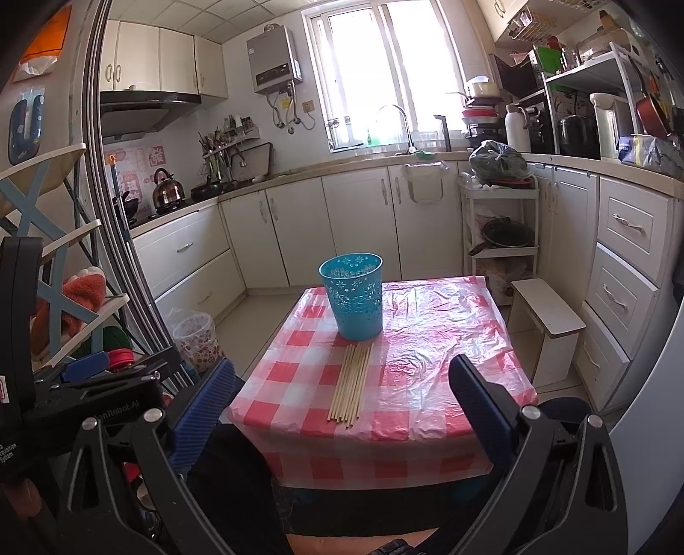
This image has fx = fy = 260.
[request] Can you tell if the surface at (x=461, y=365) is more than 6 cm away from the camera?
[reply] Yes.
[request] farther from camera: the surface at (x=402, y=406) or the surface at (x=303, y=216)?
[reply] surface at (x=303, y=216)
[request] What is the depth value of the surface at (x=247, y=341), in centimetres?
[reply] 141.0
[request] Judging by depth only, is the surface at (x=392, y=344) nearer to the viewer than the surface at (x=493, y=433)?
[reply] No.
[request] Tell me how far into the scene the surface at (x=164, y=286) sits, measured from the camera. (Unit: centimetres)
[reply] 118.1
